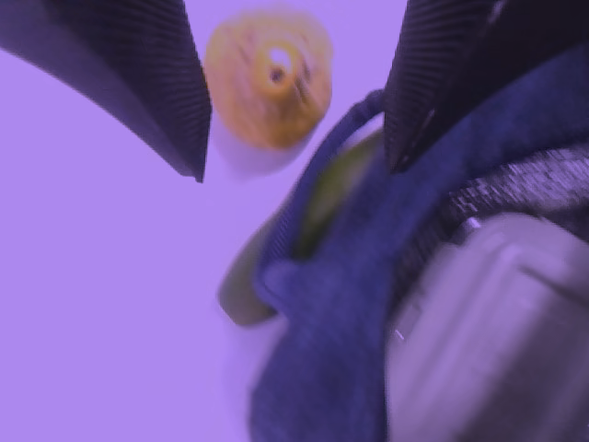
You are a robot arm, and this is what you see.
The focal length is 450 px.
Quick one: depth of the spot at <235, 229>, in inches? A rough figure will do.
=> 10 in
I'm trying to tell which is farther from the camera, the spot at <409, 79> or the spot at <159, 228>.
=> the spot at <159, 228>
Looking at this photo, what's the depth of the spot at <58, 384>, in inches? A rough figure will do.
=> 10 in
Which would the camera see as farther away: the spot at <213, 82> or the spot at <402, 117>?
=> the spot at <213, 82>
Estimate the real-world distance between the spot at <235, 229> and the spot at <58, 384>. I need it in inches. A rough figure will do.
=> 5 in
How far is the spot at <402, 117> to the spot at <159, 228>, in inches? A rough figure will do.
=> 7 in
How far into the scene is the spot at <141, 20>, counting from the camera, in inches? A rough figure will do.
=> 3 in
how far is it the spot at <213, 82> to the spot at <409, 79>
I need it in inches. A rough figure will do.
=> 6 in
